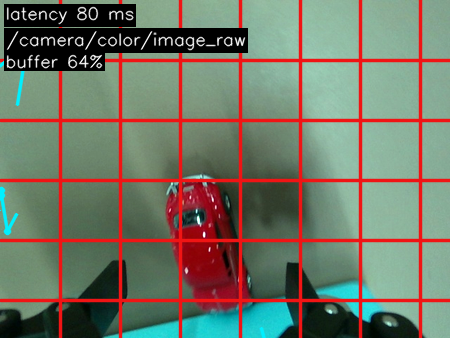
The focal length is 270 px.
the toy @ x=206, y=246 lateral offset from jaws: 0.003 meters left.
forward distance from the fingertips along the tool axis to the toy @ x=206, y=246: 0.024 meters.
